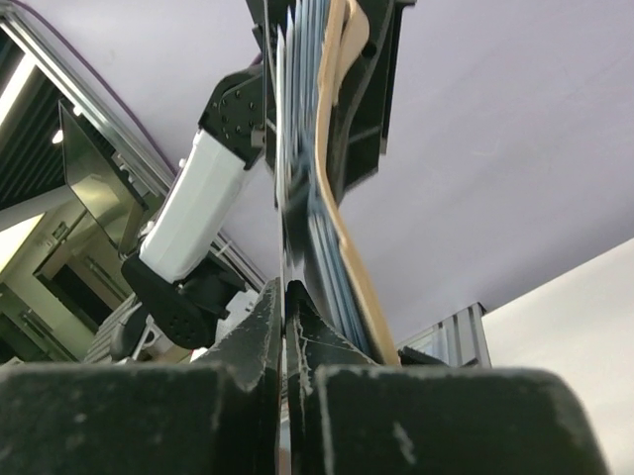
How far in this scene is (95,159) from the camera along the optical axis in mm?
641

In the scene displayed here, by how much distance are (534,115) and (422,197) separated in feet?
0.621

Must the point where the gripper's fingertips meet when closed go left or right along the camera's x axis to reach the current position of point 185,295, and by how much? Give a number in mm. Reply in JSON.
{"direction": "left", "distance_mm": 130}

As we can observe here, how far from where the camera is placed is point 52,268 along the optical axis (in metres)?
4.387

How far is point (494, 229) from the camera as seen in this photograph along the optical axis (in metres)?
0.689

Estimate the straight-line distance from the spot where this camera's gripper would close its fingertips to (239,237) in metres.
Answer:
0.661

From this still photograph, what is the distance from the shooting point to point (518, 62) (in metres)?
0.589

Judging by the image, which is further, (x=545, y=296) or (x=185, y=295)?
(x=545, y=296)

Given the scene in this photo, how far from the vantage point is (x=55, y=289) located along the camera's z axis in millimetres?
4386

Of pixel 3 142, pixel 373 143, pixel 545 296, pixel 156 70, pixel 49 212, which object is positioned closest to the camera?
pixel 373 143

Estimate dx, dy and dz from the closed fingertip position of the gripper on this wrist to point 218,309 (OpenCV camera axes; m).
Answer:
(-0.097, 0.061, 0.312)

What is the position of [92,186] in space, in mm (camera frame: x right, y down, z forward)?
(-397, -90, 731)

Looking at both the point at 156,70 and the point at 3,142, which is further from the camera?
the point at 3,142

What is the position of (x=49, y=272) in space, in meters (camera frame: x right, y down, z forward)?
(-2.867, 0.376, 4.376)

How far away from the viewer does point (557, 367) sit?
519 mm

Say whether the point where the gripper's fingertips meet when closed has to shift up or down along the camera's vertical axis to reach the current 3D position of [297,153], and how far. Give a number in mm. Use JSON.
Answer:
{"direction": "up", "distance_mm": 40}

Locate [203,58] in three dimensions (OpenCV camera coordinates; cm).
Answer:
(-18.2, -28.7, 67.4)

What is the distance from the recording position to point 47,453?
0.029 m

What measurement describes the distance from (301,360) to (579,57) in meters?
0.652

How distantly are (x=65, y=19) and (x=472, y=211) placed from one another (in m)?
0.745

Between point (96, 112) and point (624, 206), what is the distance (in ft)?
2.780

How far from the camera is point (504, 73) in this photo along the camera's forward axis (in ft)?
1.962

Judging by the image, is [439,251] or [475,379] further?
[439,251]

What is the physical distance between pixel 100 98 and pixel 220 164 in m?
0.510

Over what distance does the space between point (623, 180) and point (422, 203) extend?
0.270 meters

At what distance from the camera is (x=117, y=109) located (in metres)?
0.741

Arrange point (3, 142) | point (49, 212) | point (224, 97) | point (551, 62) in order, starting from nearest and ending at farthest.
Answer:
point (224, 97)
point (551, 62)
point (3, 142)
point (49, 212)
